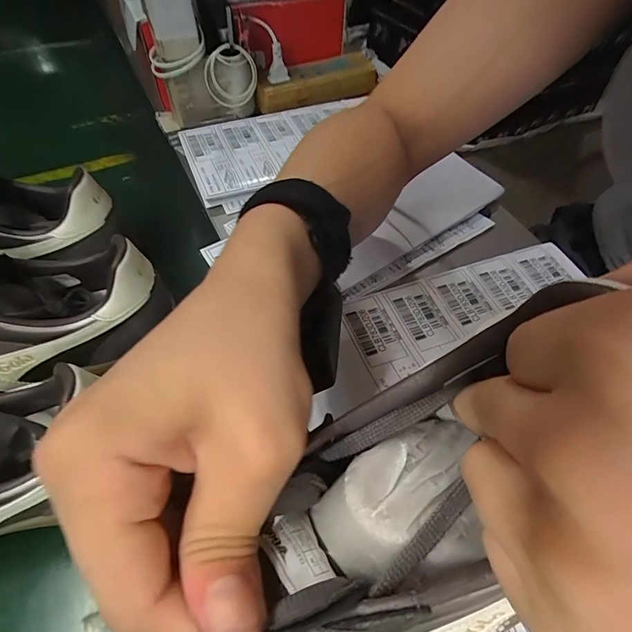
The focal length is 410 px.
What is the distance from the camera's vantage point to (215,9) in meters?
0.386

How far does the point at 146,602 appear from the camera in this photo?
0.101m

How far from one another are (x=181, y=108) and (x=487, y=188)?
34.9 cm

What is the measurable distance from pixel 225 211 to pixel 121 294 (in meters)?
0.164

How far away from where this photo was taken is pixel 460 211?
39.5 cm

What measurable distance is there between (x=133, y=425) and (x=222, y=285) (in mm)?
56

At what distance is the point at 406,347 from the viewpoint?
296 mm

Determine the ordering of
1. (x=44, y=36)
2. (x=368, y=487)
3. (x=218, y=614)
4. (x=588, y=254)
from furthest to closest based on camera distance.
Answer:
(x=44, y=36) > (x=588, y=254) > (x=368, y=487) > (x=218, y=614)

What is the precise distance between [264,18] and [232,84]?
0.283 feet

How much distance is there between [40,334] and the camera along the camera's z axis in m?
0.268

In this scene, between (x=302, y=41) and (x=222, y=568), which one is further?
(x=302, y=41)

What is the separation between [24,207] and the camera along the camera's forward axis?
0.357 meters

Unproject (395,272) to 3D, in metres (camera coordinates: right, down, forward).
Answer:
(0.068, -0.038, 0.354)

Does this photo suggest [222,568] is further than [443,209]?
No

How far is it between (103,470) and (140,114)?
1.805 feet

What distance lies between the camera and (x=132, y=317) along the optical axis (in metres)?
0.285

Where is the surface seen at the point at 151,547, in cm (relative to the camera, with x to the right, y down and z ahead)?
(-4.1, 5.8, 10.2)

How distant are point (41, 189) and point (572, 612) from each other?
0.421 m

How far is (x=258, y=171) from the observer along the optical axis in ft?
1.368

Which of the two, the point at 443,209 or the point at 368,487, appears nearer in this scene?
the point at 368,487

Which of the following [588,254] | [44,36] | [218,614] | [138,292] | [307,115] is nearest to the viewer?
[218,614]

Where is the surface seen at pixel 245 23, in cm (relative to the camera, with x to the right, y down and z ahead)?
(-7.5, -30.9, 43.4)

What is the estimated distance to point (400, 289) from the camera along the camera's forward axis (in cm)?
32.9
